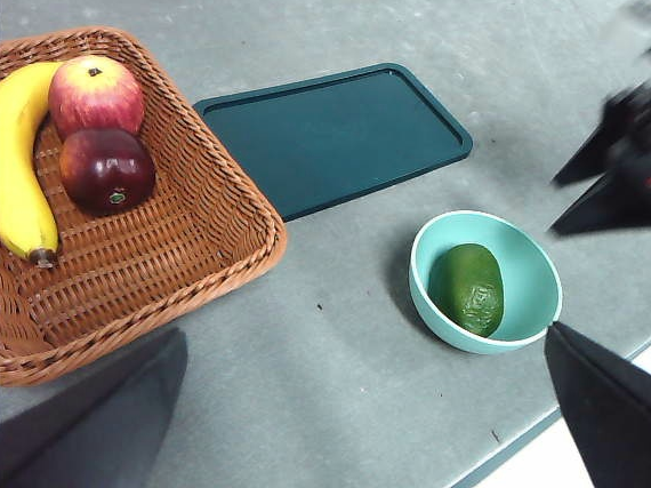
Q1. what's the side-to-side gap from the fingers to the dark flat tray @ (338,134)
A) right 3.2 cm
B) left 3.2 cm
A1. B) left 3.2 cm

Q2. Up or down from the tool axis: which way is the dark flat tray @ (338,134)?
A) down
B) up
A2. A) down

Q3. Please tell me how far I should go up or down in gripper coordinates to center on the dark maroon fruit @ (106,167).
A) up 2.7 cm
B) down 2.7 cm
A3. B) down 2.7 cm

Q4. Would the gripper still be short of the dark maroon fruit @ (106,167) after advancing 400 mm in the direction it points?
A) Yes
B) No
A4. B) No

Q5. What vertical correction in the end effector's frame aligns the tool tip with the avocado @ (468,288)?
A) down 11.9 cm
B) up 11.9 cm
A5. A) down 11.9 cm

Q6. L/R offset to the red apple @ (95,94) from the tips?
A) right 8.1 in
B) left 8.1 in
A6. B) left 8.1 in

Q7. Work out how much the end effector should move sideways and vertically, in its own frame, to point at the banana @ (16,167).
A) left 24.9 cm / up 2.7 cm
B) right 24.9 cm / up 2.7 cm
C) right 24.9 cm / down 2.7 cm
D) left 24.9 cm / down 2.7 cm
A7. D) left 24.9 cm / down 2.7 cm

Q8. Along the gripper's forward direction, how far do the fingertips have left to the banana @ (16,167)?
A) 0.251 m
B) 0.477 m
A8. A) 0.251 m

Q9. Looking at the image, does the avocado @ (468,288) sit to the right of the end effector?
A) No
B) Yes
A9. B) Yes

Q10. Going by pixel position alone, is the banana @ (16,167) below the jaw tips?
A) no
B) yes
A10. A) no

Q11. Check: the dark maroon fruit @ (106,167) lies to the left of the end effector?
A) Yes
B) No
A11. A) Yes

